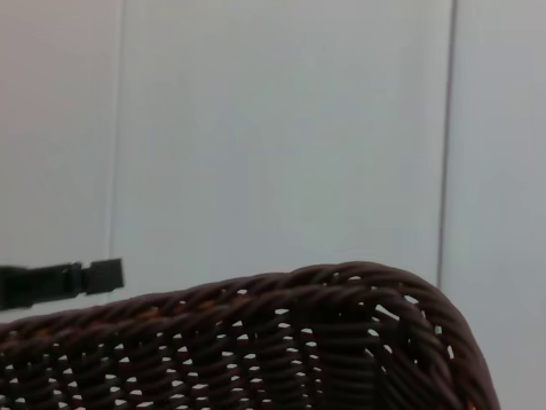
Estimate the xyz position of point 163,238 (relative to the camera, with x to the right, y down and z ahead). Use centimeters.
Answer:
(-9.8, 3.0, 62.5)

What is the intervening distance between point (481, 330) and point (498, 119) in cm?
13.4

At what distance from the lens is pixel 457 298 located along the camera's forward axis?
0.448 meters

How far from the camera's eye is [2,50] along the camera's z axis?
2.516ft

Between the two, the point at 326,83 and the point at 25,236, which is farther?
the point at 25,236

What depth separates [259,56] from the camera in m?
0.553

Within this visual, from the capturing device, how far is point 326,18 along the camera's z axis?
0.511 meters

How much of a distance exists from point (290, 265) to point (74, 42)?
13.29 inches

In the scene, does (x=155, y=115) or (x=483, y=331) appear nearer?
(x=483, y=331)

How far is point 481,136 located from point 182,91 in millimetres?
276

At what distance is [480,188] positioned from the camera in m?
0.436

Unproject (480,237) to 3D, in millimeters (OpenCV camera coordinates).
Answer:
(133, 21, 438)

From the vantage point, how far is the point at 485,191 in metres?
0.435

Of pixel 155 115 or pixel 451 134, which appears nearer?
pixel 451 134

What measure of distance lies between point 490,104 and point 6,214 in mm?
530

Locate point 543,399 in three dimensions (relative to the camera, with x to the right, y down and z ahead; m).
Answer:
(0.165, 0.119, 0.418)

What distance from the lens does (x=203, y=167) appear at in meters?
0.590

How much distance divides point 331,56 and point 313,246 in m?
0.141

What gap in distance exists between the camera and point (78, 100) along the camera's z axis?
0.687 metres

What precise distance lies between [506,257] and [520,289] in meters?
0.021

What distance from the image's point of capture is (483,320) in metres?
0.438
